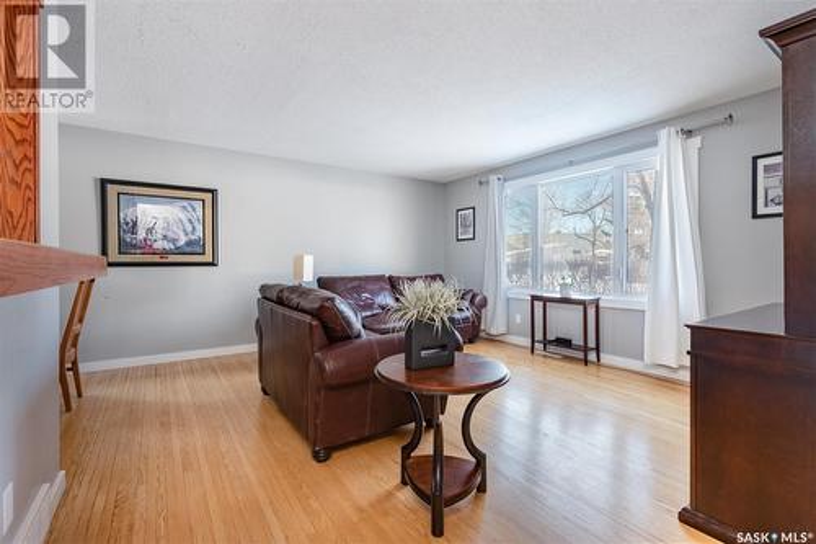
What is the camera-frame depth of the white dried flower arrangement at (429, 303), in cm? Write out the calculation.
Edges: (391, 307), (459, 306)
True span across the line of sight ≈ 30.8 cm
Span in the image = sqrt((459 - 391)^2 + (307 - 306)^2) = 68 px
Focal length ≈ 380 px
Depth = focal length * true span / span in the image = 380 * 30.8 / 68 = 172.1 cm
